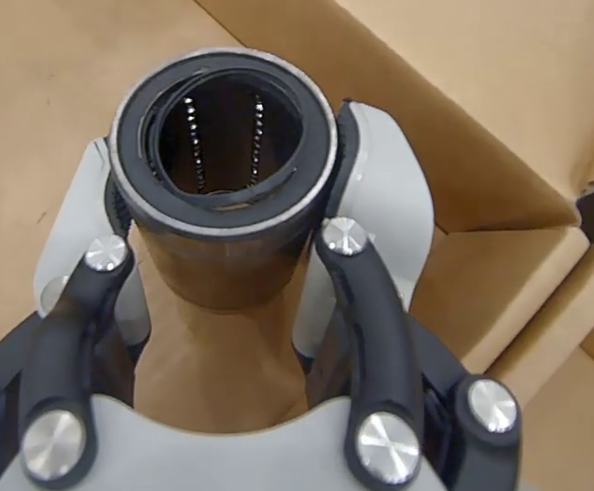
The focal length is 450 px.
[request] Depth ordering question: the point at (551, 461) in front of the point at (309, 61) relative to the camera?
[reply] no
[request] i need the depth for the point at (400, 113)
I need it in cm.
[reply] Approximately 13.2 cm.
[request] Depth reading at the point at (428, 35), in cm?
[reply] Depth: 11.5 cm.
